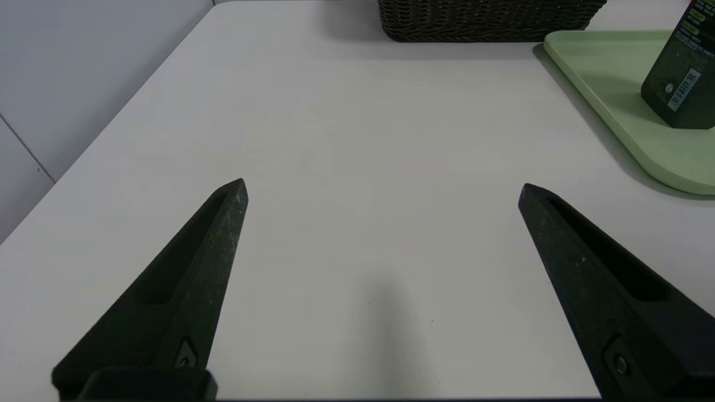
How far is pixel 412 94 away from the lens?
1.158 ft

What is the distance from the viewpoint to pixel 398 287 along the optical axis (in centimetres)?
20.2

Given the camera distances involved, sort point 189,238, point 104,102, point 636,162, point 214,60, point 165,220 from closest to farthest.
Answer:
point 189,238 → point 165,220 → point 636,162 → point 104,102 → point 214,60

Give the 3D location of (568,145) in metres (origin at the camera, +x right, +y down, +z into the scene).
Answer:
(0.167, -0.044, 0.291)

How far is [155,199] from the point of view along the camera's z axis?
0.832 ft

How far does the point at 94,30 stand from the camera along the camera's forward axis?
0.324 metres

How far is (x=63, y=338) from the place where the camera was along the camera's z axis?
0.182 metres

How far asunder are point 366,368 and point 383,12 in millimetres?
387

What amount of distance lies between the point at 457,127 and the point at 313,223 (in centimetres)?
15.6

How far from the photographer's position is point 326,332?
0.184 meters

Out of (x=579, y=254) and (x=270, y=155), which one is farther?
(x=270, y=155)

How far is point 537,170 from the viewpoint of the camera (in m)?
0.270

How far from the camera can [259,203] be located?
0.250m

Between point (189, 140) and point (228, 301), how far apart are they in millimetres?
165

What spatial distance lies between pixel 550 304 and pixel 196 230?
0.589ft

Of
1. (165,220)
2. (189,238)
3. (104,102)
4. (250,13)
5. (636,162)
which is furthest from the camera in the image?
(250,13)

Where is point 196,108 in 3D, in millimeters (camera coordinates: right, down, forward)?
(-149, -85, 340)

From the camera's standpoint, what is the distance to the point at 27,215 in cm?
24.3

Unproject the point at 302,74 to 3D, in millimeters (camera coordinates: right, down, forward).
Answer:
(-58, -133, 386)

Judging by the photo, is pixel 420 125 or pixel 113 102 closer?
pixel 420 125

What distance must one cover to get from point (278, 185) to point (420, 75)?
0.206 meters

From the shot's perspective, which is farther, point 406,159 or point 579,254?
point 406,159

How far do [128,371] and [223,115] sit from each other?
0.998 feet
